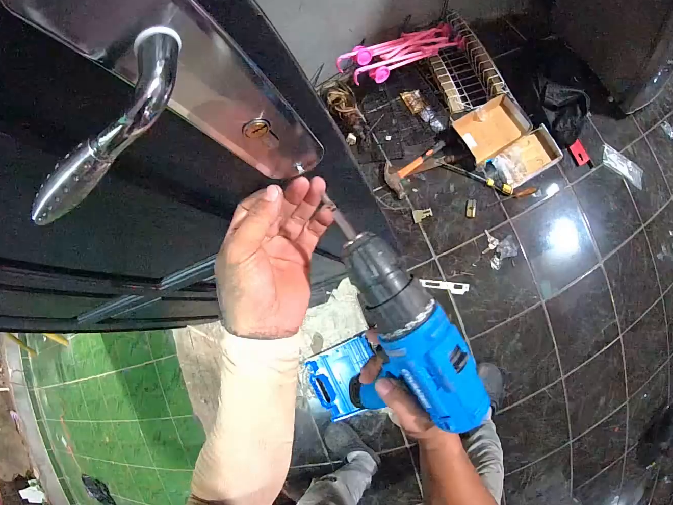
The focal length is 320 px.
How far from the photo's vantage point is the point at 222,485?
228mm

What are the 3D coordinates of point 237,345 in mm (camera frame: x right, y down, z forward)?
(-72, 71, 222)

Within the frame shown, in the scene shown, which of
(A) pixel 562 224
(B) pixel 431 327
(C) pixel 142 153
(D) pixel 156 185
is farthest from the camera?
(A) pixel 562 224

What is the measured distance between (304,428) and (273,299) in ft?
3.672

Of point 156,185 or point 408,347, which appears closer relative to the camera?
point 408,347

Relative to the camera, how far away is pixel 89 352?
4.550ft

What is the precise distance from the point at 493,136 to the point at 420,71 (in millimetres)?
375

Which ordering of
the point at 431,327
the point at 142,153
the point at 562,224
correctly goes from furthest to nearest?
the point at 562,224
the point at 142,153
the point at 431,327

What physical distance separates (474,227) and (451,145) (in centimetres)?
30.2

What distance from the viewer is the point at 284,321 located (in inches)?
9.29

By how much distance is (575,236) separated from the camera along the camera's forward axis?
3.072 ft

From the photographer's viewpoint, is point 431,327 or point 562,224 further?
point 562,224

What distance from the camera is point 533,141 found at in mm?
947

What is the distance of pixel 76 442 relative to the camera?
1.372m

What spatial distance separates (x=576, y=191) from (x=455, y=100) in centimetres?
58.9

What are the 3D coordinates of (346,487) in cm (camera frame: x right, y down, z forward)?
(5.3, 59.5, 63.5)

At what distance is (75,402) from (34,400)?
2.826ft

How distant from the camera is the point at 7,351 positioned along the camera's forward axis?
1473 millimetres

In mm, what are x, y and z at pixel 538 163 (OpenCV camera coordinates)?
(753, -305, 945)

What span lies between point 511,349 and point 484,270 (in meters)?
0.289

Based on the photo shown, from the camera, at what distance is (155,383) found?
127.0 centimetres

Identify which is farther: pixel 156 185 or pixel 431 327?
pixel 156 185

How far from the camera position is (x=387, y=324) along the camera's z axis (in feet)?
0.695
